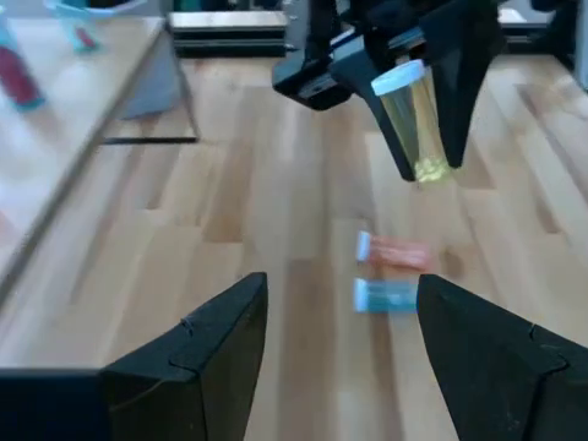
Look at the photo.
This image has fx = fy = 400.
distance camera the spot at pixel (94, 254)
14.9 inches

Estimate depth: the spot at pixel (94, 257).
14.8 inches

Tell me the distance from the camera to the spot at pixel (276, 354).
12.0 inches

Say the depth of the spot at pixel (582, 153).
17.4 inches

